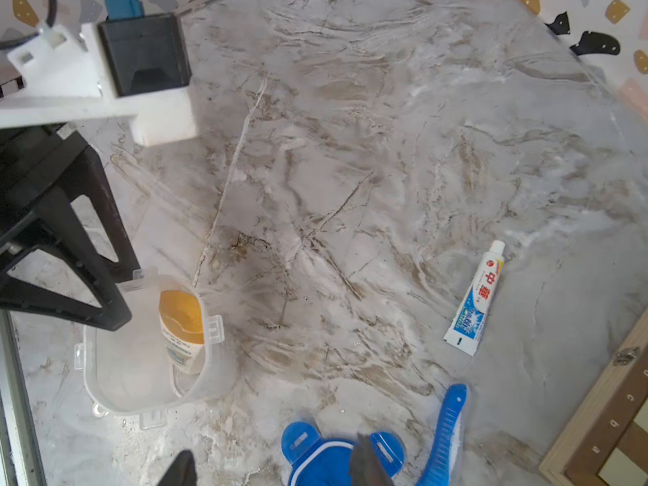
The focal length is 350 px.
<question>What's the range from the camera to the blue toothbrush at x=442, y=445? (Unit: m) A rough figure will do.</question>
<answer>Roughly 0.30 m from the viewpoint.</answer>
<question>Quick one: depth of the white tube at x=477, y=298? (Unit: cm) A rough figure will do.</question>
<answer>That's 35 cm.</answer>
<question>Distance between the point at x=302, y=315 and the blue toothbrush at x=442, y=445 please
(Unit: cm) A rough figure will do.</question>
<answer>That's roughly 16 cm.</answer>
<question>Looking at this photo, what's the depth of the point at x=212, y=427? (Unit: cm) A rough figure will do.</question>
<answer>Approximately 30 cm.</answer>
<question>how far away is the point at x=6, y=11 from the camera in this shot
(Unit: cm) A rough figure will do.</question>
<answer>Depth: 43 cm.</answer>
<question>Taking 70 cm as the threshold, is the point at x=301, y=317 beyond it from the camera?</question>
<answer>Nope.</answer>
